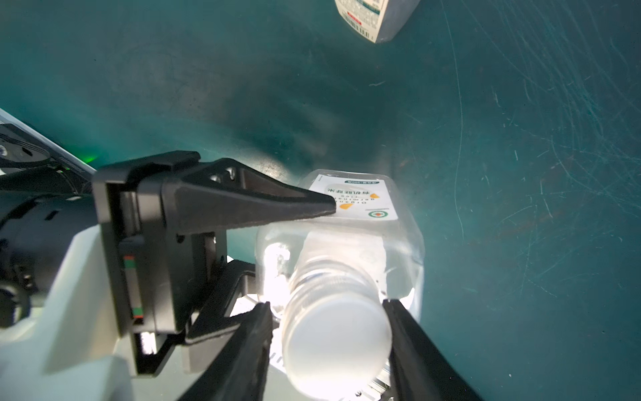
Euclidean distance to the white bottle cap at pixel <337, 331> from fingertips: 0.02m.
